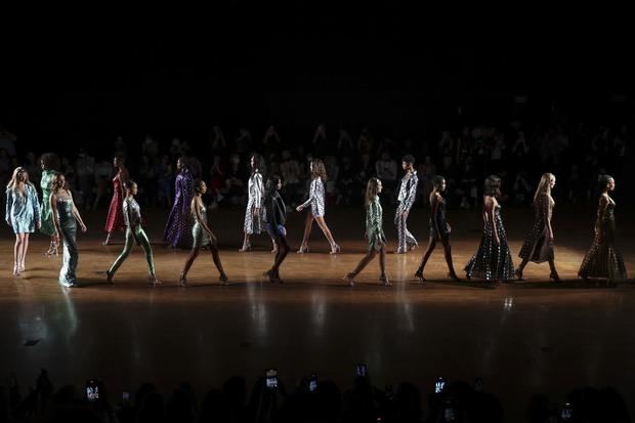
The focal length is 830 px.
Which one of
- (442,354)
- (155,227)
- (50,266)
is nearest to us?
(442,354)

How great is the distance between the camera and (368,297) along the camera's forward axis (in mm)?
11578

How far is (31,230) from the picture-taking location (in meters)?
13.2

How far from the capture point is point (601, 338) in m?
9.69

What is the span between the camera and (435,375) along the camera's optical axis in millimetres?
8406

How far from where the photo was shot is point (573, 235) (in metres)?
17.2

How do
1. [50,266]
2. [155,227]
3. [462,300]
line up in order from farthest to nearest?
[155,227] > [50,266] > [462,300]

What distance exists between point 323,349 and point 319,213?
231 inches

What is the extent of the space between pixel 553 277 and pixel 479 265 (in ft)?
3.96

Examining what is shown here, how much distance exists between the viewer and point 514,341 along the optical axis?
9.53 metres

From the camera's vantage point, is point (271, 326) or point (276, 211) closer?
point (271, 326)

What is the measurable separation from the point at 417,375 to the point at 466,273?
4.54 m

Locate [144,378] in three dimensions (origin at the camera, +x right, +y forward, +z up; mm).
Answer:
(-1713, 8258, -1657)

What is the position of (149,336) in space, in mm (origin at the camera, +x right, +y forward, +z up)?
(-1946, 9609, -1443)

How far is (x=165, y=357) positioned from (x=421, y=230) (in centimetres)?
970

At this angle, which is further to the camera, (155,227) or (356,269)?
(155,227)

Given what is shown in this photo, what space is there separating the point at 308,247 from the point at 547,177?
5.06 m

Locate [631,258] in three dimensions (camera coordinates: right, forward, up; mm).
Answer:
(5557, 14727, -834)

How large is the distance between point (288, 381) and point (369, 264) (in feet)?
19.2

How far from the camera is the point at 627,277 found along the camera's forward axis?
12922 millimetres

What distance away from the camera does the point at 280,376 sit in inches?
328

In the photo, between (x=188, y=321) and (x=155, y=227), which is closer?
(x=188, y=321)

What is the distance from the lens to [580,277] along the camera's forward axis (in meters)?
12.8
